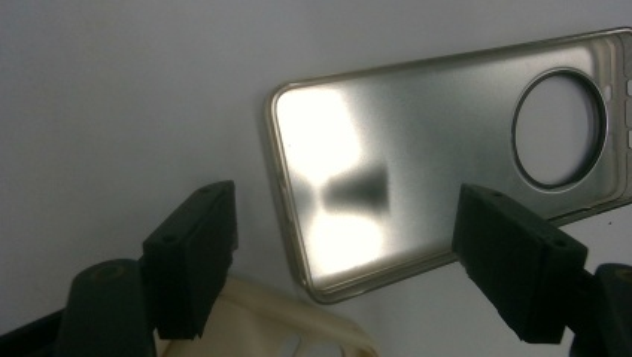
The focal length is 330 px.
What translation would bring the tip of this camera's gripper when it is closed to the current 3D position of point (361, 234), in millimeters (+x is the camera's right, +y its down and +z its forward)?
(9, 15, 14)

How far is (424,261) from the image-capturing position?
0.14 metres

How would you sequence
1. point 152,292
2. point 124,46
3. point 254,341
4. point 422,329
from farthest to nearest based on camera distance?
point 422,329 → point 254,341 → point 124,46 → point 152,292

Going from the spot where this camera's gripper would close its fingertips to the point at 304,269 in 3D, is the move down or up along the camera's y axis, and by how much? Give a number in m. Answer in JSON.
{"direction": "down", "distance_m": 0.028}

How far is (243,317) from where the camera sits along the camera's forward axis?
116 mm

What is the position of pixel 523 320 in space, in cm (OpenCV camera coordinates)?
(4.5, 3.1, 6.9)

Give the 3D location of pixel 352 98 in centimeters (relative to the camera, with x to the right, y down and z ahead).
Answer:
(1.3, -2.9, 11.8)

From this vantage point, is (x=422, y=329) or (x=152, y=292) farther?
(x=422, y=329)

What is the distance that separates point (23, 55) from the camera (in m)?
0.09

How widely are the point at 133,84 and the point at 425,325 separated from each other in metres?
0.14

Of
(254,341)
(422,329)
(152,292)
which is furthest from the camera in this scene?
(422,329)

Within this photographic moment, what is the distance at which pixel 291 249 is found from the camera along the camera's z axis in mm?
119

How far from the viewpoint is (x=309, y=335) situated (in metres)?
0.12

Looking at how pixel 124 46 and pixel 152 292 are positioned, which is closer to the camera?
pixel 152 292

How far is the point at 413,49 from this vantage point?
0.402 ft

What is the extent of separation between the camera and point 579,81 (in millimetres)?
147

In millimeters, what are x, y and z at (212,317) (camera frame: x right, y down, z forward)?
(-36, 48, 112)

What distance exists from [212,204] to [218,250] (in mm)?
11

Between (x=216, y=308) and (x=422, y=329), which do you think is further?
(x=422, y=329)

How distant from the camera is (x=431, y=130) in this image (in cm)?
12.9

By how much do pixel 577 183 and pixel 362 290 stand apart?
11.6 centimetres

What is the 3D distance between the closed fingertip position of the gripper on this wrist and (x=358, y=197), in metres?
0.01

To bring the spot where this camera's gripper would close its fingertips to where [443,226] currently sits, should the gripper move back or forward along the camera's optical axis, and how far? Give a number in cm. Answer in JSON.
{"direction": "forward", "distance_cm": 2.4}

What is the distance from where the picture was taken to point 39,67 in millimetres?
91

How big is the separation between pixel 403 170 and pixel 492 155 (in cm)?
4.4

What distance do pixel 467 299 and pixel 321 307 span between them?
0.225 ft
